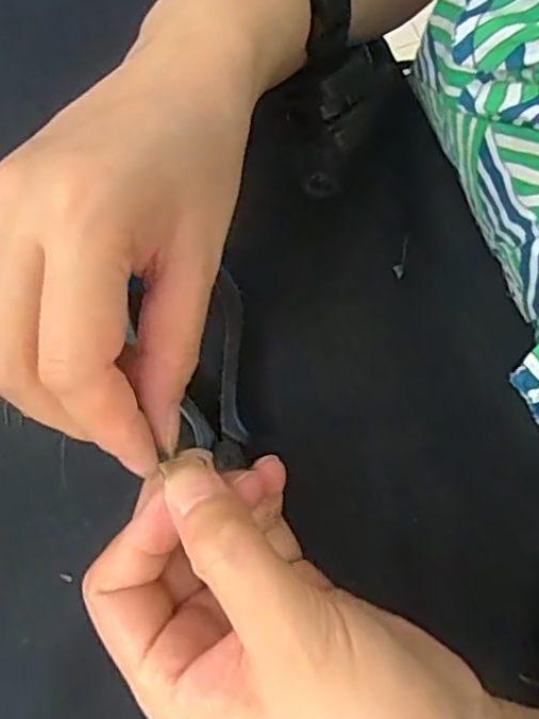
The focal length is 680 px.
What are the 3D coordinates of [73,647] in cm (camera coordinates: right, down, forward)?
(-7.8, 10.9, 27.6)

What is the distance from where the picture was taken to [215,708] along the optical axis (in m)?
0.19

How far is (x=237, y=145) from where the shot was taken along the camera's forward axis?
8.06 inches

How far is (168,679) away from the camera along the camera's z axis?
198 millimetres

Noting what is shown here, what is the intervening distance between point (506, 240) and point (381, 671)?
0.15m

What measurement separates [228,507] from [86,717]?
0.447ft

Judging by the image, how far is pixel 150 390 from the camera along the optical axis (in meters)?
0.20

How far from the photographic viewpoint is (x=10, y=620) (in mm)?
277

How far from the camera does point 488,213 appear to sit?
25.5 centimetres

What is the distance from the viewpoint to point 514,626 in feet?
0.85

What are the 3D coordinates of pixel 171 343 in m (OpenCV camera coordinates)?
(-0.029, -0.006, 0.198)

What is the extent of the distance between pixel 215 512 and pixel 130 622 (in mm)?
46

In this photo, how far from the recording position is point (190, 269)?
196 mm

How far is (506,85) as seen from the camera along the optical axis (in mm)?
204

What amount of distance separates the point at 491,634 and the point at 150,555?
129 mm

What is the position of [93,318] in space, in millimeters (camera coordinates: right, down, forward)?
(-45, -11, 166)
